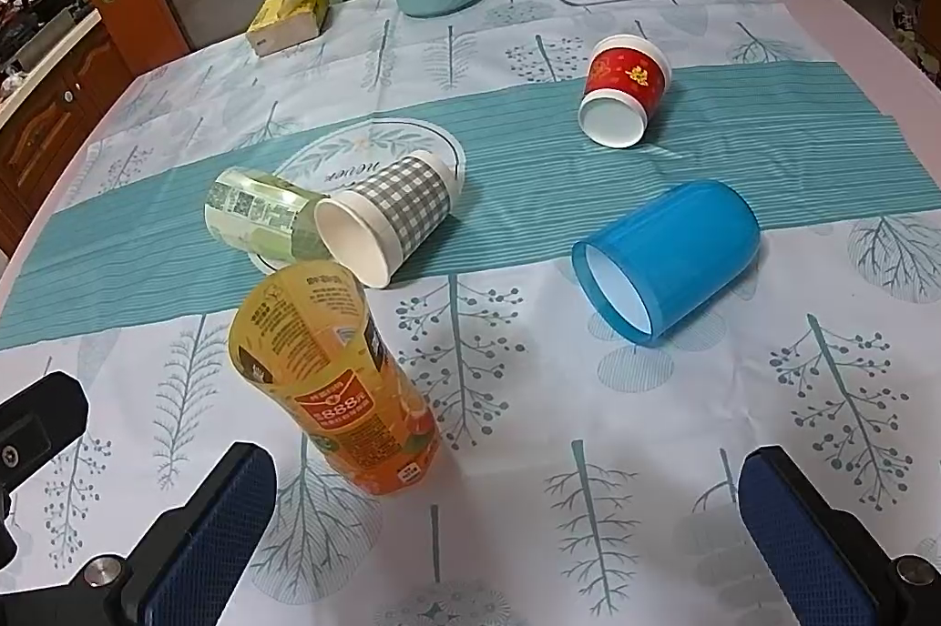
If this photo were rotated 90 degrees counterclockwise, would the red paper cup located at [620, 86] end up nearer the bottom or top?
Top.
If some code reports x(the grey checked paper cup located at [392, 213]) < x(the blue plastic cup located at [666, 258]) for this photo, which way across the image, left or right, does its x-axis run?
Right.
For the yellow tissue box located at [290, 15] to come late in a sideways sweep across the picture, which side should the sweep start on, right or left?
Right.
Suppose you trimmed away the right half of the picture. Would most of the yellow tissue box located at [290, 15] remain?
Yes.
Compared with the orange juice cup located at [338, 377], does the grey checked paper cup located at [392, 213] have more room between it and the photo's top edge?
No.
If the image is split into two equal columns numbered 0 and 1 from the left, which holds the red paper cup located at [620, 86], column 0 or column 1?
Column 1.
